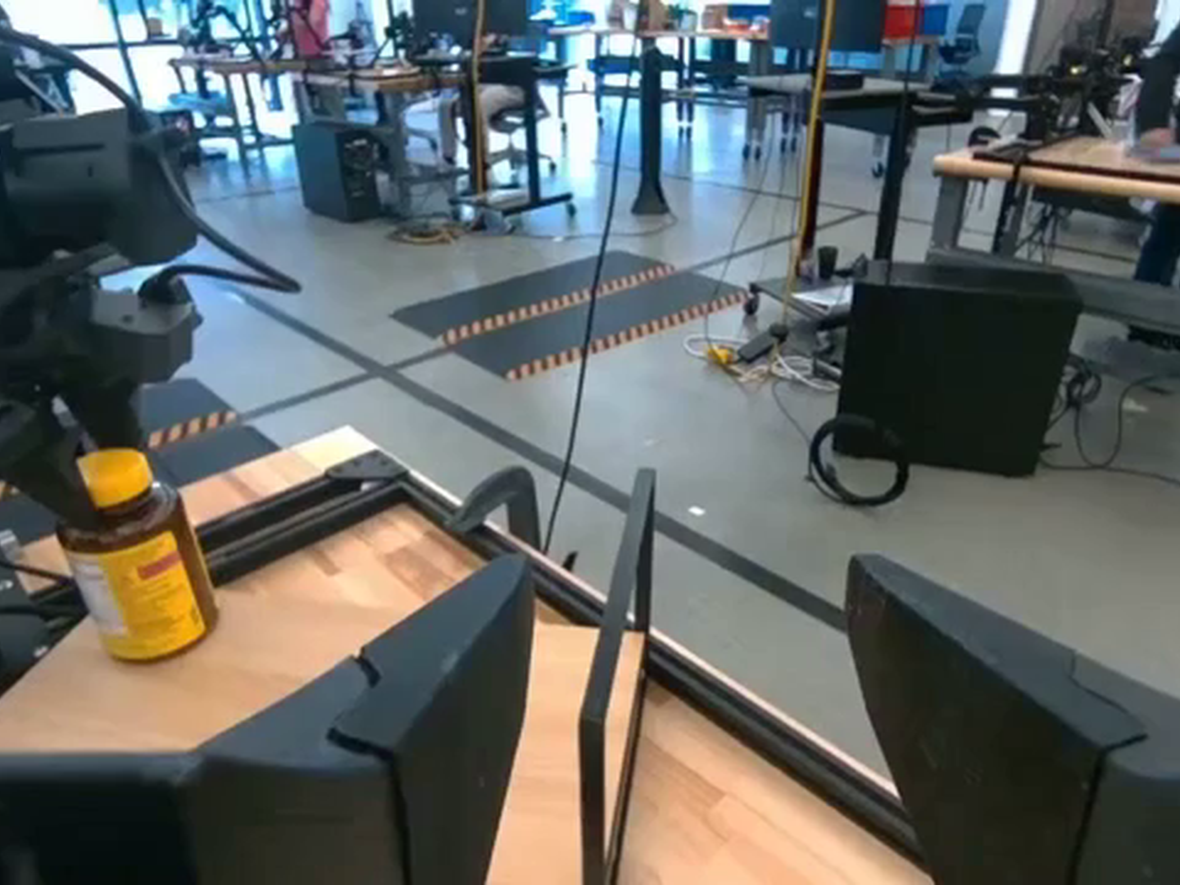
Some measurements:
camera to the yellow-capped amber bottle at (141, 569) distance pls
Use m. 0.498 meters
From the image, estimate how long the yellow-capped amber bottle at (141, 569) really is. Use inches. 5.6 inches
